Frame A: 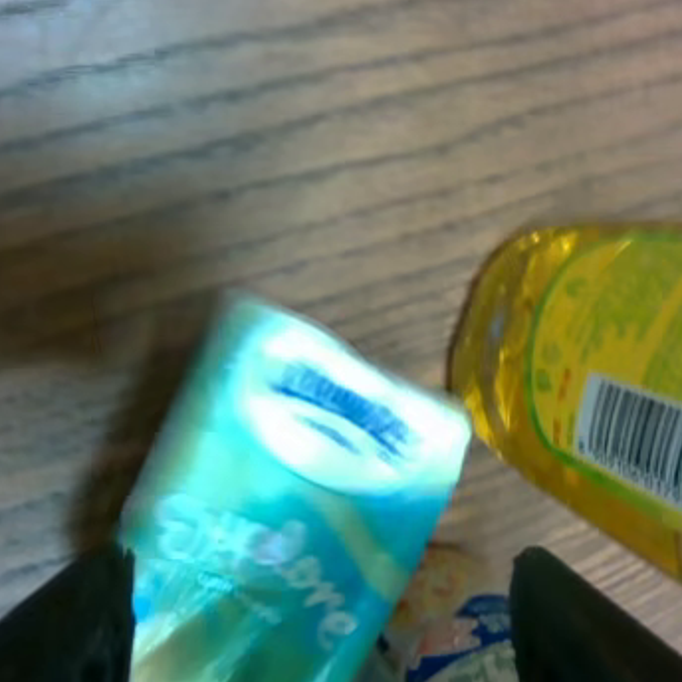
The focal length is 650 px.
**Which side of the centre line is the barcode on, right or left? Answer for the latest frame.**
Right.

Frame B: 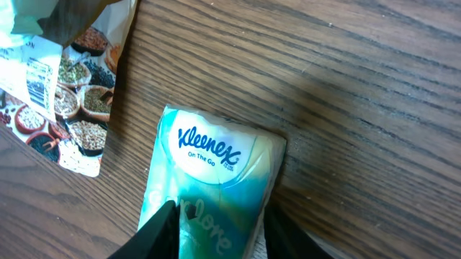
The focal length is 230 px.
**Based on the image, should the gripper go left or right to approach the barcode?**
Left.

